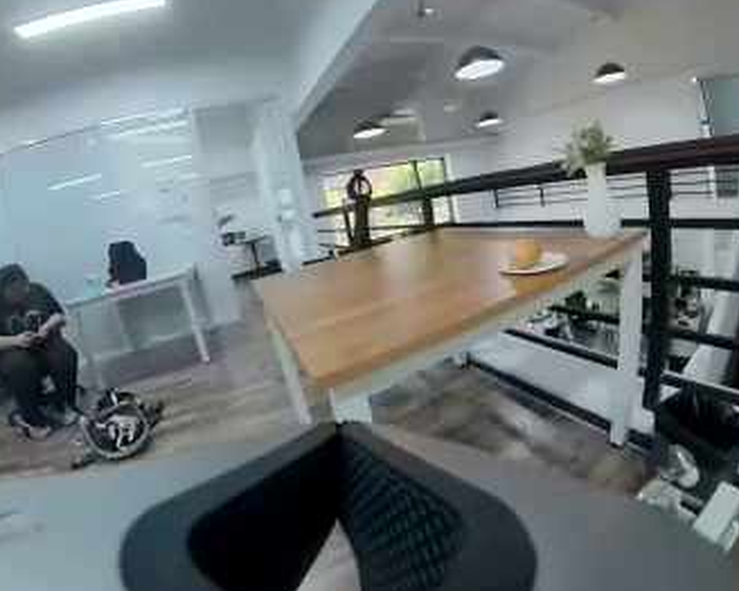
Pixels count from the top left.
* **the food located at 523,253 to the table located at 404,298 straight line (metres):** 0.3
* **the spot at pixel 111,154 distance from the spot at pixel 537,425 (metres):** 4.2
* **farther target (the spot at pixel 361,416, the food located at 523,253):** food located at 523,253
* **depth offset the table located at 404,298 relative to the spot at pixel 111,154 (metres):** -2.0
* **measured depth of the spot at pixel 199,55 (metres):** 2.9
